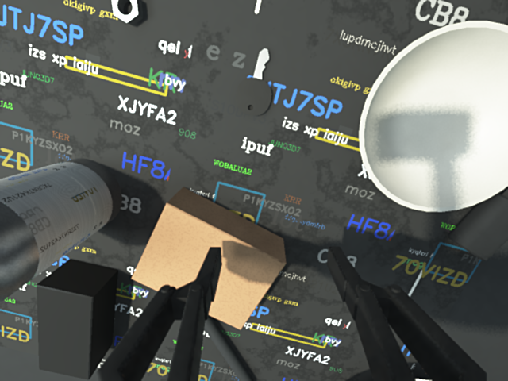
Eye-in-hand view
The axial distance from the jaws to the bowl at (440,119) is 4.3 centimetres.
Measured along the approach axis, the fingertips are short of the nut at (132,16) by 4.5 centimetres.
Pointing the fingers straight at the bowl at (440,119) calls for a shift of 11.8 centimetres right and 8.5 centimetres up.
